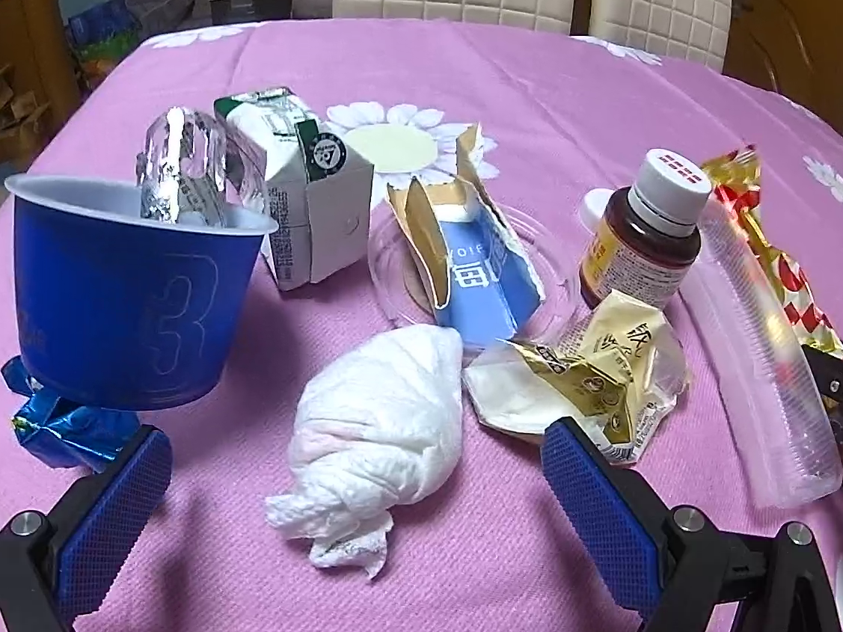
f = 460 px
Edge to edge, the white tissue spans 4.3 centimeters.
From the viewpoint of this photo, the blue wrapper at 62,432 is 9.7 centimeters away.
